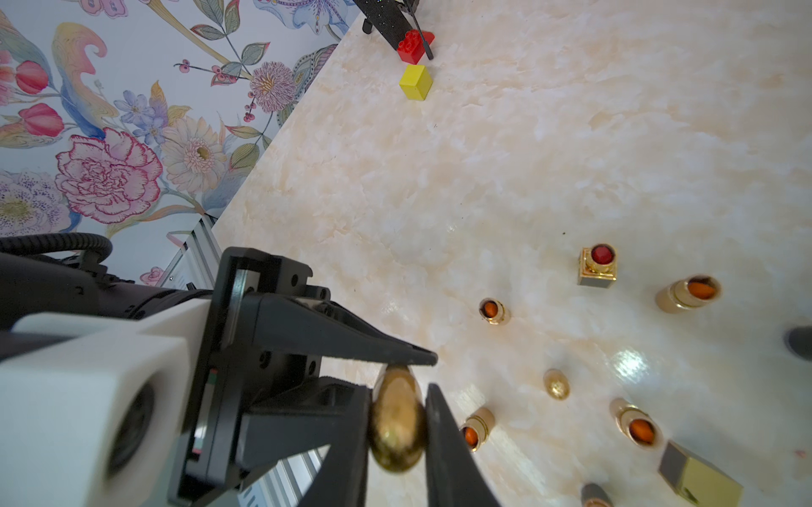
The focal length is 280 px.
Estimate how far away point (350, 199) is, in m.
0.409
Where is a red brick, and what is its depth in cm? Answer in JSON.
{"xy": [413, 43], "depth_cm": 40.9}
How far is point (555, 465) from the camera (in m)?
0.223
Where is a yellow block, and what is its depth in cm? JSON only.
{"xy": [415, 81], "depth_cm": 37.4}
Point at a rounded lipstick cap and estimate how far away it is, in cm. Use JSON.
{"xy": [398, 423], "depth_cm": 7.5}
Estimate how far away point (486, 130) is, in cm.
33.6
